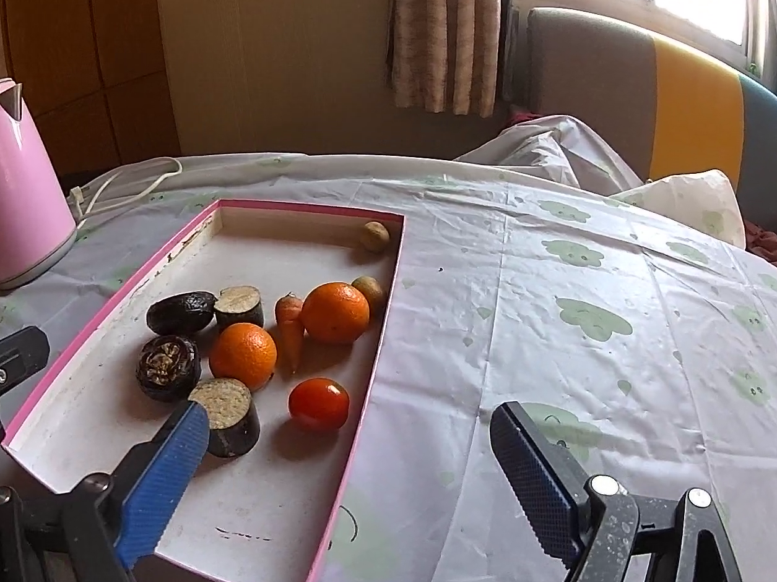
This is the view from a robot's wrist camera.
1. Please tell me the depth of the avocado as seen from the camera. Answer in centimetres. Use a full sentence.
The z-distance from the camera to the avocado is 21.9 cm.
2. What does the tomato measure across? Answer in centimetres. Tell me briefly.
The breadth of the tomato is about 3.1 cm.
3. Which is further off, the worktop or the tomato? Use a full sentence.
Of the worktop and the tomato, the more remote from the camera is the worktop.
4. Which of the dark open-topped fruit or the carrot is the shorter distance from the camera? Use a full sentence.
Measured from the camera, the closer of the dark open-topped fruit and the carrot is the dark open-topped fruit.
